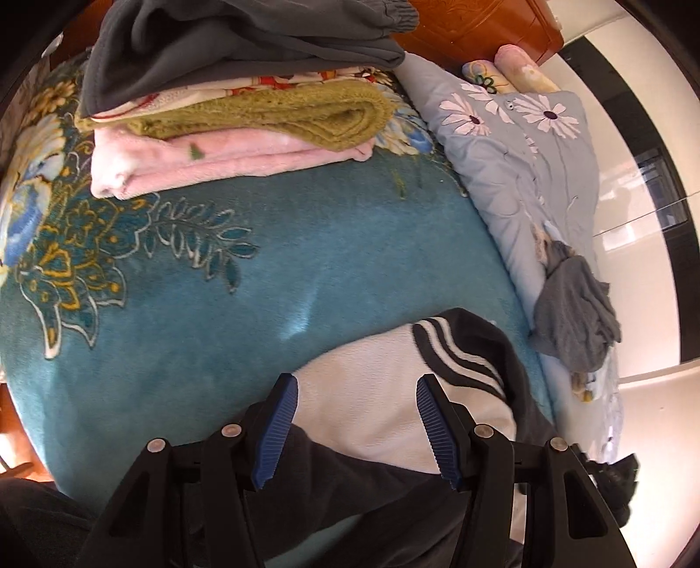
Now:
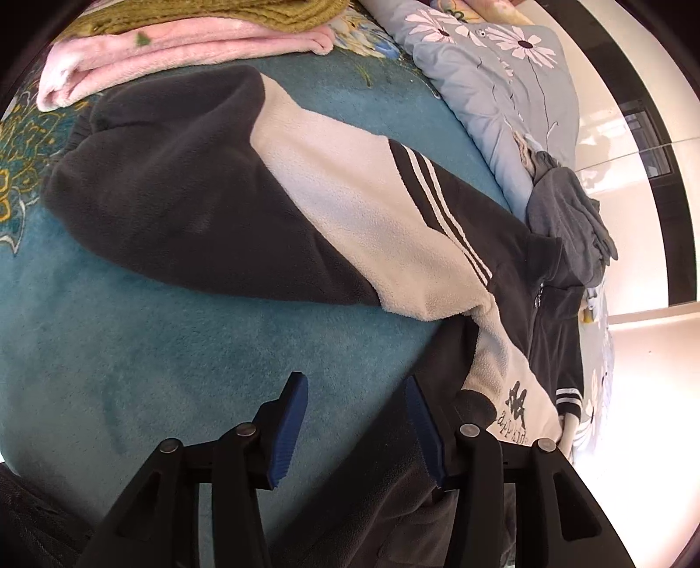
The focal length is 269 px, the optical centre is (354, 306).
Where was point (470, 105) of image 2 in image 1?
[493, 205]
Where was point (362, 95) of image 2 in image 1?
[395, 211]
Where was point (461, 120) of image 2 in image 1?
[484, 218]
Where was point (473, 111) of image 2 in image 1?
[495, 211]
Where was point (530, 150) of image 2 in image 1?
[546, 241]
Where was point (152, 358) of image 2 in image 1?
hidden
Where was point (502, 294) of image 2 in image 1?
hidden
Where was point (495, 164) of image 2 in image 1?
[511, 264]
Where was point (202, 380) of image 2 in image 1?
hidden
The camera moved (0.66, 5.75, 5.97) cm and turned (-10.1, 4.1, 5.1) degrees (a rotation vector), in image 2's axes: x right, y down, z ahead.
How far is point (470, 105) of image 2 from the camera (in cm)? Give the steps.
In image 1: (493, 205)
Lens distortion: too large to triangulate
Estimated depth ≈ 29.7 cm
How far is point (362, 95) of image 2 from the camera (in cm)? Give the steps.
In image 1: (395, 211)
Lens distortion: too large to triangulate
Estimated depth ≈ 22.5 cm
